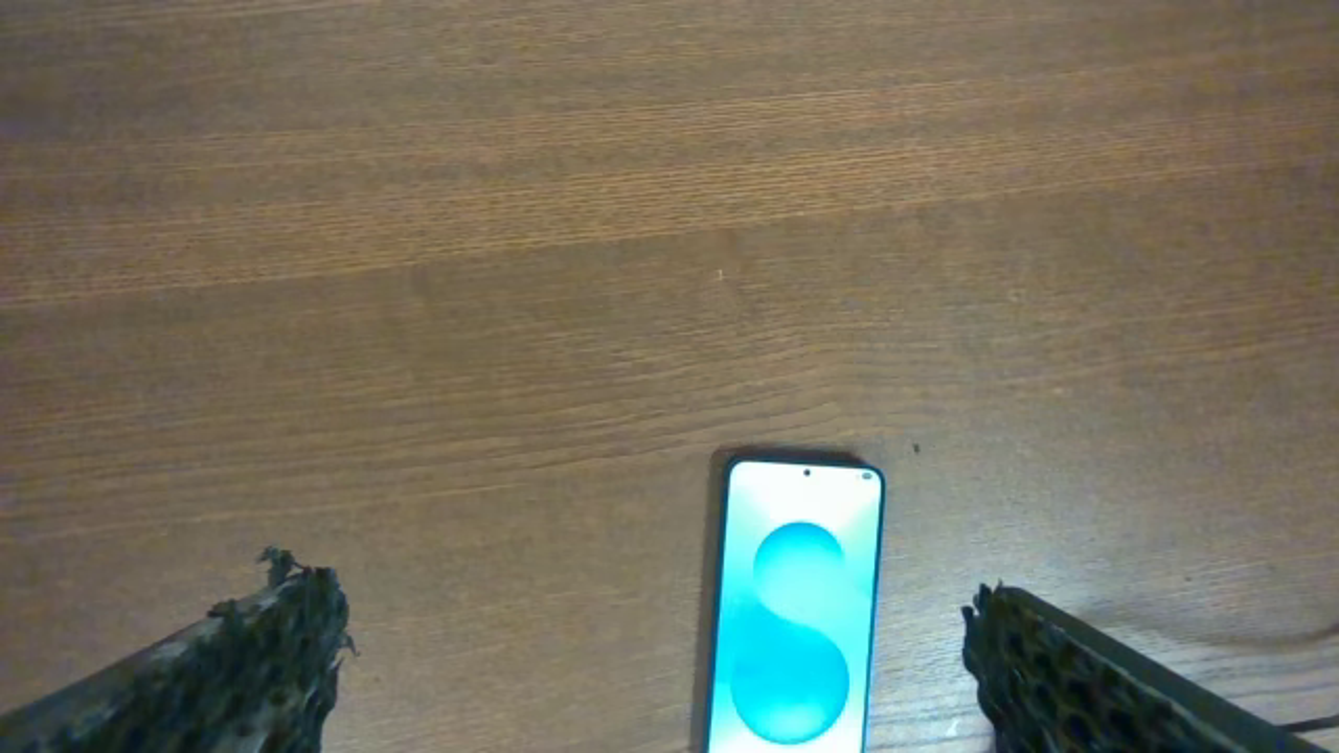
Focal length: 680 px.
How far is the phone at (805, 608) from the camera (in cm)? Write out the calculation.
Real size ~ 7.5 cm
Edges: (717, 602), (873, 614)
Size in pixels = sqrt((873 - 717)**2 + (614 - 602)**2) = 156 px
Distance from the camera = focal length * real size / size in pixels = 680 * 7.5 / 156 = 32.7 cm
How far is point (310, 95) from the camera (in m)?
0.306
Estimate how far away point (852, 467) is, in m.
0.321
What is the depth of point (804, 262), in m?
0.331
